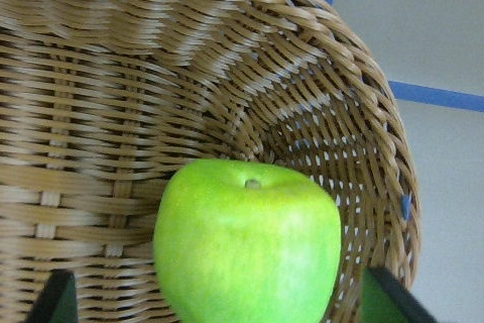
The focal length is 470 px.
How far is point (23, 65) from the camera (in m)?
0.218
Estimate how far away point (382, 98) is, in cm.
20.1
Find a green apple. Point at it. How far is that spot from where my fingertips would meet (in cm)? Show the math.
Where the fingertips would meet: pixel (216, 281), depth ~ 16.0 cm
Green apple: pixel (247, 237), depth ~ 18.4 cm
Ahead = object depth - fingertip depth = 18.4 - 16.0 = 2.4 cm
Right of the fingertips ~ 1.4 cm
Down from the fingertips ~ -0.8 cm
Distance = sqrt(ahead**2 + right**2 + down**2) = sqrt(2.4**2 + 1.4**2 + (-0.8)**2) = 2.9 cm
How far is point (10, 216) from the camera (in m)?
0.221
